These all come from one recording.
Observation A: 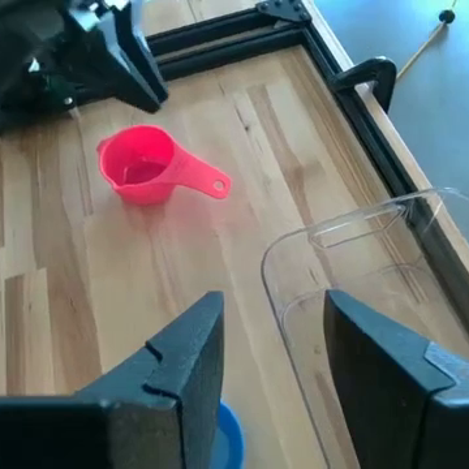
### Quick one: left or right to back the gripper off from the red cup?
right

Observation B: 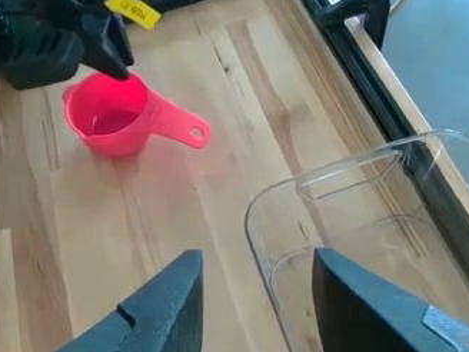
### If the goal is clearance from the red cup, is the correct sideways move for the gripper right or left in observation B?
right

